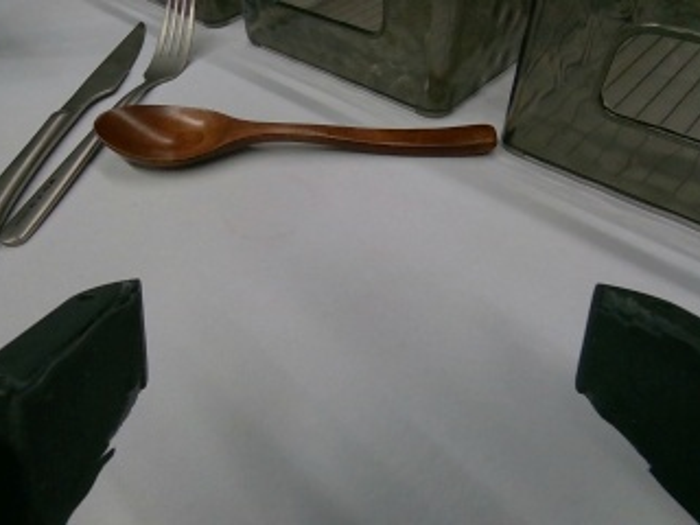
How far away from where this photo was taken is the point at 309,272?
17.3cm

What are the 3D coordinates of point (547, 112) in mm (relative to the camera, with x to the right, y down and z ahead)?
(77, -59, 193)

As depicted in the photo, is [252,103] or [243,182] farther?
[252,103]

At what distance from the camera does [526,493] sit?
0.123 metres

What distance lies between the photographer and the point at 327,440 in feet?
0.436

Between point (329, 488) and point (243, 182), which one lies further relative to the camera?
point (243, 182)

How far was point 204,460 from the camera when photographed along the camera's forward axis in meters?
0.130

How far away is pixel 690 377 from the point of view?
0.071m

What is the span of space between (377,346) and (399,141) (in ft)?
0.333

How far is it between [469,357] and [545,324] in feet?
0.092

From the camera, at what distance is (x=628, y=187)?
18.9cm

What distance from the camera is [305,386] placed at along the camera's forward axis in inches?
5.66

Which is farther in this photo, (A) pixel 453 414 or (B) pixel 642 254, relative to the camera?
(B) pixel 642 254

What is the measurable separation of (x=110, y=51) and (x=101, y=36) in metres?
0.029

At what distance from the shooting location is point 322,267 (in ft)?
0.571

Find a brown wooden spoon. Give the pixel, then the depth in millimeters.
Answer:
(287,134), 214 millimeters

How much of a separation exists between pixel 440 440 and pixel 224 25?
299 mm

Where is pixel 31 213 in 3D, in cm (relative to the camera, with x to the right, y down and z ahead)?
(-13.9, -2.2, 19.6)
